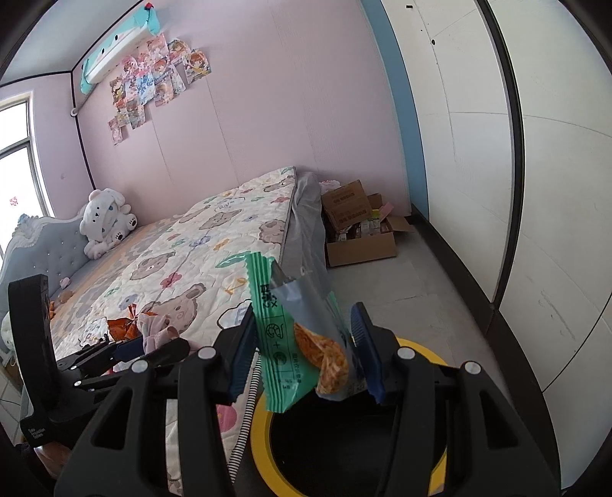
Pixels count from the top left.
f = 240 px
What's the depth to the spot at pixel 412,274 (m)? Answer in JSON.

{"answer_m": 1.22}

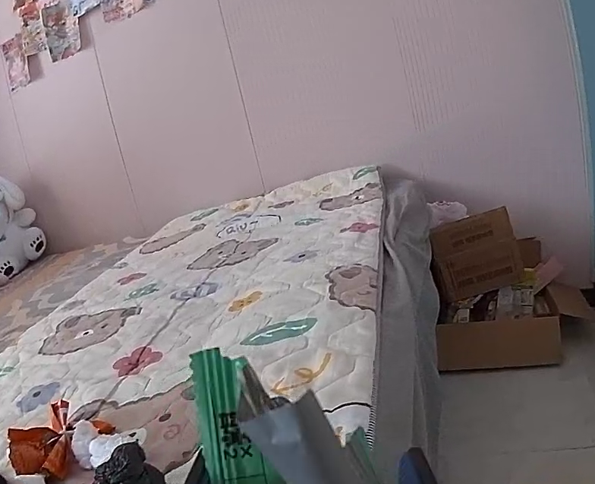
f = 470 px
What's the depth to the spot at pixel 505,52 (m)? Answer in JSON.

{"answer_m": 1.40}

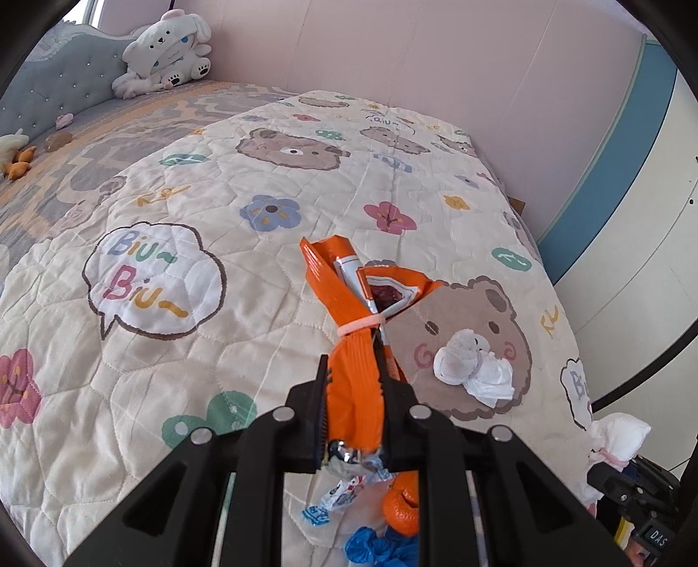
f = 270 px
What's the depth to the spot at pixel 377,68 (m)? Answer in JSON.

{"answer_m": 1.08}

